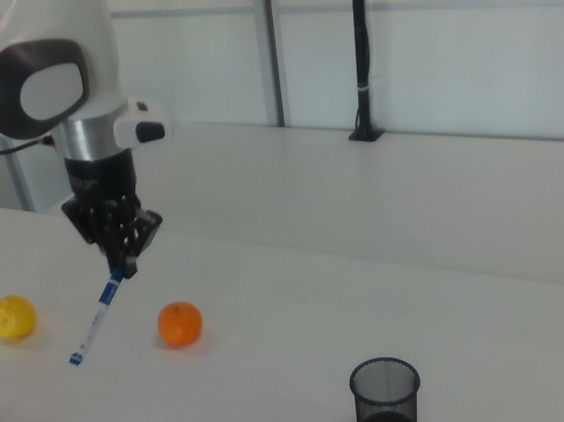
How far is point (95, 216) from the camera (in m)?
0.853
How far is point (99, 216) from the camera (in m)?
0.859
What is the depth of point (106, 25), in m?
0.721
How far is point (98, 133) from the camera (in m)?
0.758
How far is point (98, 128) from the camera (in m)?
0.755
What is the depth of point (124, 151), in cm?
81.5
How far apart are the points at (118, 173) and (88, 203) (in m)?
0.076
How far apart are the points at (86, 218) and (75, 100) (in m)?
0.220
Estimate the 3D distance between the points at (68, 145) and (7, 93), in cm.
12.5
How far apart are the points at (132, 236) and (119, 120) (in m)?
0.167
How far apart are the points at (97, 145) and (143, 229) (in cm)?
11.8
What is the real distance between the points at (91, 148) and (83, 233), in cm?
15.6
